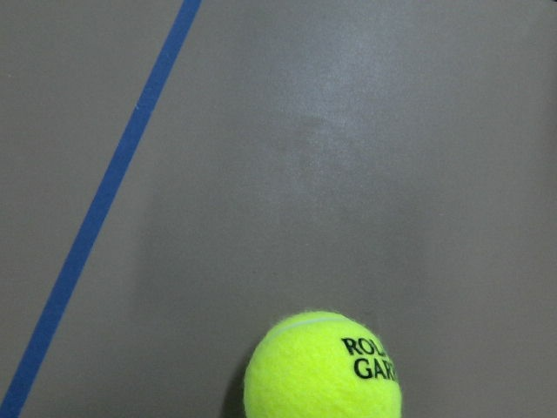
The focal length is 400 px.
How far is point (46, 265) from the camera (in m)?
0.209
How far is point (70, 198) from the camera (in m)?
0.216
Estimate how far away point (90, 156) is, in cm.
22.1
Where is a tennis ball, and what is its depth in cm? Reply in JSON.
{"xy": [319, 366], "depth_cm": 15.8}
